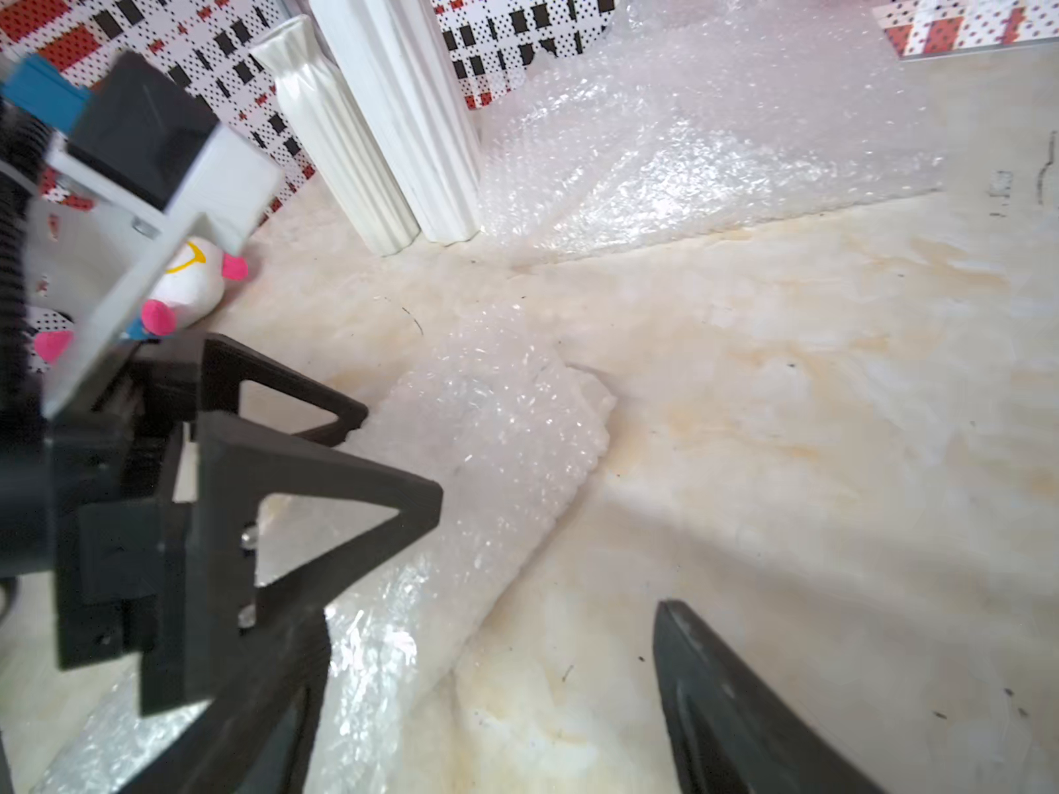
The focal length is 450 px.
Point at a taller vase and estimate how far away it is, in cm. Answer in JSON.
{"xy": [386, 42], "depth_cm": 30.9}
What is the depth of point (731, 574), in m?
0.20
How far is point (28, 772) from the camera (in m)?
0.27
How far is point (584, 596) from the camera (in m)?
0.21
